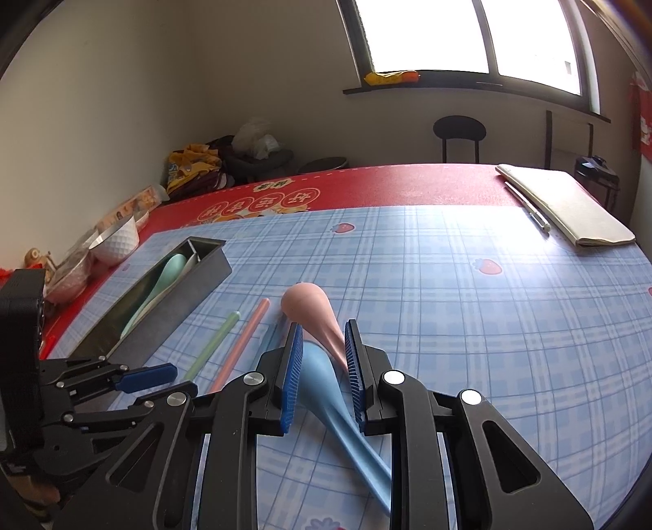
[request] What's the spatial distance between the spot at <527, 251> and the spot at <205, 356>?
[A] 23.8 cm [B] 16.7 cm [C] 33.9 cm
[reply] C
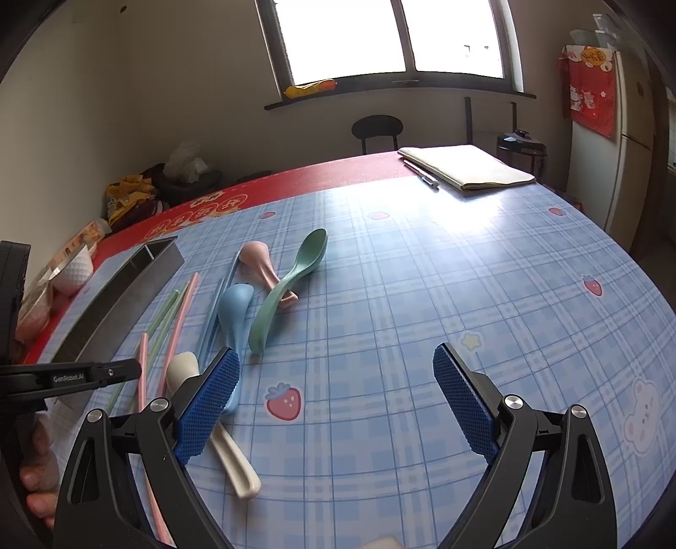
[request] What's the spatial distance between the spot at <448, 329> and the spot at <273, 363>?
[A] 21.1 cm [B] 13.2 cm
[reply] B
